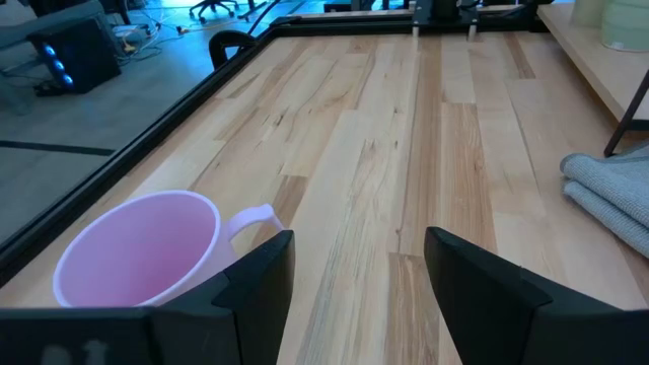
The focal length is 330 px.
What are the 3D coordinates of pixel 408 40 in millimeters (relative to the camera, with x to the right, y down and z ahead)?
(160, -291, 653)

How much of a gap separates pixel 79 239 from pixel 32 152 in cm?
262.1

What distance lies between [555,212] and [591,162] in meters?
0.054

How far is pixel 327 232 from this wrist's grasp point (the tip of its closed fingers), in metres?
0.185

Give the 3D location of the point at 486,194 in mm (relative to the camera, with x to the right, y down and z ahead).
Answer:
(149, 8, 309)

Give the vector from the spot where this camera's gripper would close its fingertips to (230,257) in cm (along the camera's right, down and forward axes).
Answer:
(-6.7, 2.3, 8.2)

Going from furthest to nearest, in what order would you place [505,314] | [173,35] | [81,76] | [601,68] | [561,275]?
[173,35] → [81,76] → [601,68] → [561,275] → [505,314]

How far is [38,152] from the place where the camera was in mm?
2097

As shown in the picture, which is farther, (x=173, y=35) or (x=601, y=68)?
(x=173, y=35)

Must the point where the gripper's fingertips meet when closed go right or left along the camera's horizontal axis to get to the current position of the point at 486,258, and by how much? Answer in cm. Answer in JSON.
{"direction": "right", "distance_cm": 2.9}

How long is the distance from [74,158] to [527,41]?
7.832ft

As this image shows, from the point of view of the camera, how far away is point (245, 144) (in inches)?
16.42

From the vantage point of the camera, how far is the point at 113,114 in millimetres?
2423

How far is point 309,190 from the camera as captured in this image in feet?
1.111

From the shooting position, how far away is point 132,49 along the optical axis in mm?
3396

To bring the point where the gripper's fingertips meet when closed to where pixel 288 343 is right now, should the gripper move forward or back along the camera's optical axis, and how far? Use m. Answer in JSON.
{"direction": "forward", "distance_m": 0.112}

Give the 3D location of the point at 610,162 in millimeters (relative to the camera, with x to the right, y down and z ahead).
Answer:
(267, -22, 306)

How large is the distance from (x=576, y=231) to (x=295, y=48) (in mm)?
593

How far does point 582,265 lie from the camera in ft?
0.797

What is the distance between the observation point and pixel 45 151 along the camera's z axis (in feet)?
6.890

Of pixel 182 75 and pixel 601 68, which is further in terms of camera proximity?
pixel 182 75

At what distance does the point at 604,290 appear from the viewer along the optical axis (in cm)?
22.7

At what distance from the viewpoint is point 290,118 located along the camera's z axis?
45.7 centimetres

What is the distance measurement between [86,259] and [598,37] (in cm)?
62.4

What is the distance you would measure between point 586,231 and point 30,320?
0.335m

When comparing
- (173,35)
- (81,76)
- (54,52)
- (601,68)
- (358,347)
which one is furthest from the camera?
(173,35)

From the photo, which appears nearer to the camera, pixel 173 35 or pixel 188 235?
pixel 188 235
